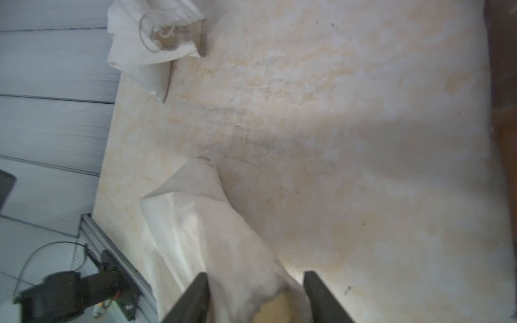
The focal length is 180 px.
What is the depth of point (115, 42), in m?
0.32
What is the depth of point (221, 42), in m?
0.32
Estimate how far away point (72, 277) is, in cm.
34.9
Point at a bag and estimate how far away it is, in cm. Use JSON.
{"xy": [157, 30], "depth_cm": 25.3}
